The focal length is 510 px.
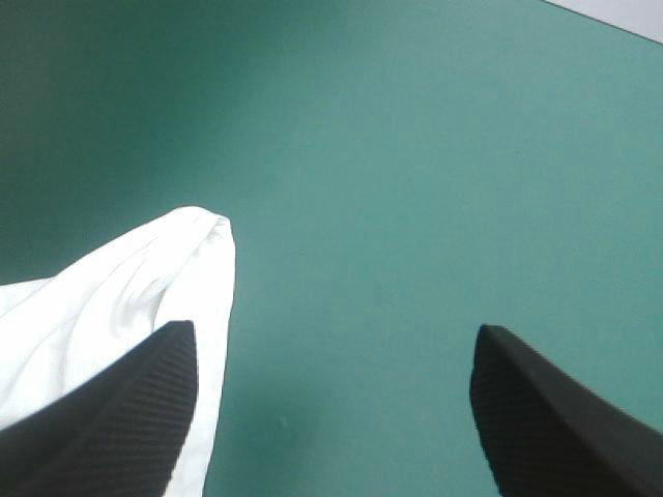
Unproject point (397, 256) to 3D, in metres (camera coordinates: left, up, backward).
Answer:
(-0.045, -0.021, -0.345)

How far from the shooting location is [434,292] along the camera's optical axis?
342 millimetres

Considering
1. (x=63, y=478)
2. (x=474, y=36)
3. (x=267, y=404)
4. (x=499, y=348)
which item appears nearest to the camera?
(x=63, y=478)

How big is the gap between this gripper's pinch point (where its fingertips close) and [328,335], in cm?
20.6

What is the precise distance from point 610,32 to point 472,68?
13.0 cm

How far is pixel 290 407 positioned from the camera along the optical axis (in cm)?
31.0

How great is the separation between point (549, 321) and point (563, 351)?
2.1 centimetres

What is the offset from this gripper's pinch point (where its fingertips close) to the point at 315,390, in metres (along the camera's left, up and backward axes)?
(0.011, -0.070, -0.192)

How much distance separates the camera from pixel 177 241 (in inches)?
12.56

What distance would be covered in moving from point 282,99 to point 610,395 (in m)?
0.30

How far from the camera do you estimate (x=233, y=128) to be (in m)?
0.35

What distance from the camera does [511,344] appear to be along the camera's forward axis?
107 millimetres

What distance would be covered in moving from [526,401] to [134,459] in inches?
2.75

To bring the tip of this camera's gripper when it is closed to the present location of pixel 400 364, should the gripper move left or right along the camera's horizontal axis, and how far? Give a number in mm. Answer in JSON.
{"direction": "right", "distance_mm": 43}

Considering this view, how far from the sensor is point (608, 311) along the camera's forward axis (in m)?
0.35

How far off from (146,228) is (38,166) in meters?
0.08

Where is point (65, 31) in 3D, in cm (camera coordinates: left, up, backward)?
(18.2, 13.3, -35.5)

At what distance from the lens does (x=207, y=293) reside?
0.31 m

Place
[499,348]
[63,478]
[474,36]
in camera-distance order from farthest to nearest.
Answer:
1. [474,36]
2. [499,348]
3. [63,478]

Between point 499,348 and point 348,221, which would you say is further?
point 348,221

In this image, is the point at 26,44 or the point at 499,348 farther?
the point at 26,44

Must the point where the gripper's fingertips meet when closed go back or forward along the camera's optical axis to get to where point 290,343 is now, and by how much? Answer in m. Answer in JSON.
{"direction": "forward", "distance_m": 0.198}

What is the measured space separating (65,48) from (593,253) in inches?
15.46

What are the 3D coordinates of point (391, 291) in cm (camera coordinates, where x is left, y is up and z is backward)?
(-4.0, -4.4, -33.8)

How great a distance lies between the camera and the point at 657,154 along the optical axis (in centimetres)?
39.7

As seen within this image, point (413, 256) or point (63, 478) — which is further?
point (413, 256)

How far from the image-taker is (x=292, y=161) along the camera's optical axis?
35.3 centimetres
